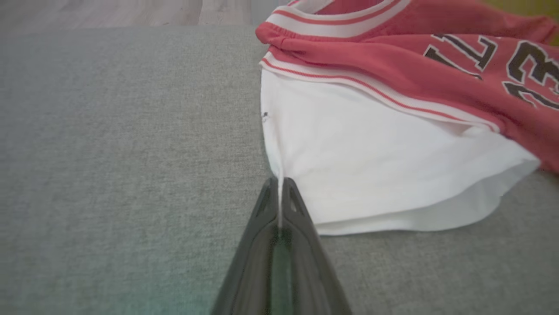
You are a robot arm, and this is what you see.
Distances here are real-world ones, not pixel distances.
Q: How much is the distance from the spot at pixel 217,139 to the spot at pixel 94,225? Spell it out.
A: Seven centimetres.
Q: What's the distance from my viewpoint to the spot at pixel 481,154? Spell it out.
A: Eleven centimetres.
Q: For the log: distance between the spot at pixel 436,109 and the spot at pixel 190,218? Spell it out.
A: Sixteen centimetres.
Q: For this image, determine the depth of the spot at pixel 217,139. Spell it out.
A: Twelve centimetres.
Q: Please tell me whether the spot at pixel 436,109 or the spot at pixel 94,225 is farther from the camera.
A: The spot at pixel 436,109.
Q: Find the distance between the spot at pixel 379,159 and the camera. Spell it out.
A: Twelve centimetres.
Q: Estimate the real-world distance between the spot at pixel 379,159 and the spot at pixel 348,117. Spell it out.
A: Three centimetres.
